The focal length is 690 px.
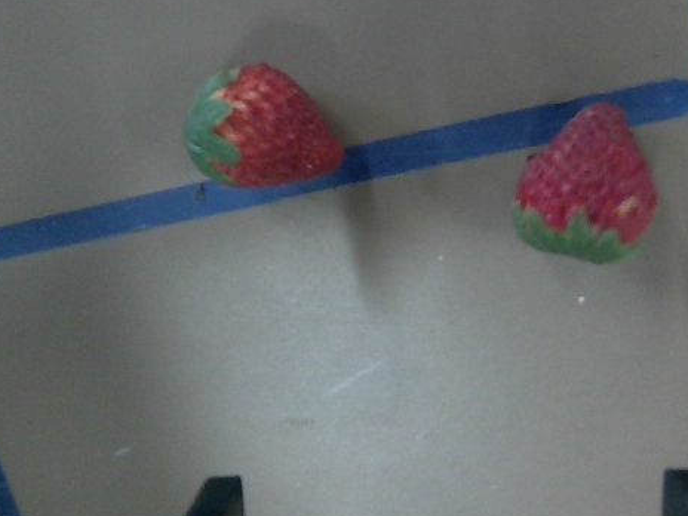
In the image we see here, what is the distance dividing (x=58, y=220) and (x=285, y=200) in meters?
0.07

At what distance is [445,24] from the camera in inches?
6.77

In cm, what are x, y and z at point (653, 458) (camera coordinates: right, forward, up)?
(8.9, 19.4, -5.8)

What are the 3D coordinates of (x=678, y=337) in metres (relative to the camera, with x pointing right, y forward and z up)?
(0.092, 0.183, -0.022)

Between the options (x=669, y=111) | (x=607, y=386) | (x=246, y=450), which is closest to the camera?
(x=669, y=111)

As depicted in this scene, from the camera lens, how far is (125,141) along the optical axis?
0.650ft

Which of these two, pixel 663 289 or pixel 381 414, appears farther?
pixel 381 414

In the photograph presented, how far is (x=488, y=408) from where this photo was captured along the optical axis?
199mm

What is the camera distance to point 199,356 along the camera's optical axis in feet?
0.70

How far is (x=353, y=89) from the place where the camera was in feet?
0.59

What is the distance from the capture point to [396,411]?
20.5 centimetres

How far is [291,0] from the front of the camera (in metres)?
0.18

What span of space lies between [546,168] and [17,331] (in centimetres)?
16.8

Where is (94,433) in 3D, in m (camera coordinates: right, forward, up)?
(-0.080, 0.229, -0.056)

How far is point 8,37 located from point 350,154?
0.331ft

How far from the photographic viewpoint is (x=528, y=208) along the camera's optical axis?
6.51 inches

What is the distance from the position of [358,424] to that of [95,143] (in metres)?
0.11

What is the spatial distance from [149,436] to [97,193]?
0.258 ft

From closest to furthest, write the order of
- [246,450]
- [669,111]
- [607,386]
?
[669,111] → [607,386] → [246,450]

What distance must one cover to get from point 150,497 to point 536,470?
0.408 ft

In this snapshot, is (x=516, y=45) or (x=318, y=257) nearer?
(x=516, y=45)

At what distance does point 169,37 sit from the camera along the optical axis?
0.19m

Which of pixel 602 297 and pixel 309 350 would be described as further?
pixel 309 350
